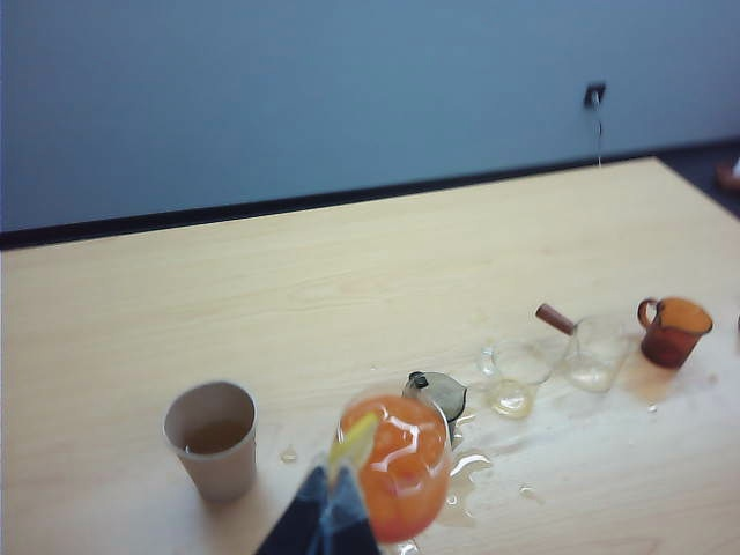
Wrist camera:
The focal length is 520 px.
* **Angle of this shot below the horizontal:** 41 degrees
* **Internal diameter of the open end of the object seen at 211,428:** 69 millimeters
